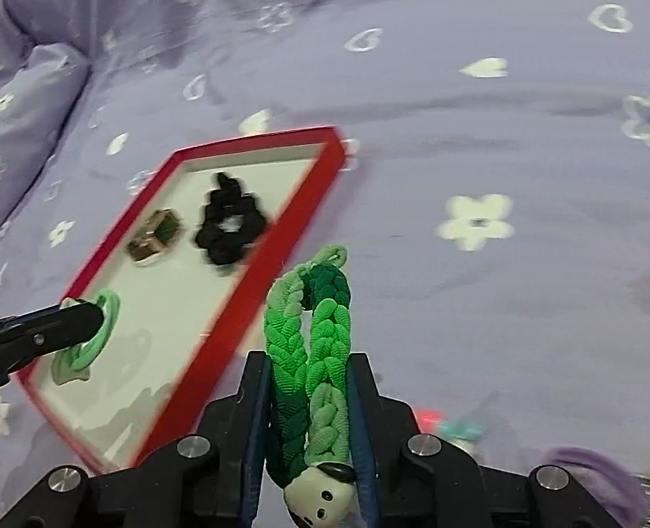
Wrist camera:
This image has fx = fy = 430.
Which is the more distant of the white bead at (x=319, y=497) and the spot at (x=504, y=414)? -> The spot at (x=504, y=414) is deeper.
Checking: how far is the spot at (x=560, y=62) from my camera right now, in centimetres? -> 27.5 centimetres, roughly.
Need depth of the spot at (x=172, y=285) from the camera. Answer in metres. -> Around 0.330 metres.
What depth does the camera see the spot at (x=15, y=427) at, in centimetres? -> Depth: 29.1 centimetres.
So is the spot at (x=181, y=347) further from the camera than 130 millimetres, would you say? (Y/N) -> Y
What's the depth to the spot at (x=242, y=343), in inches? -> Roughly 10.0 inches from the viewpoint.
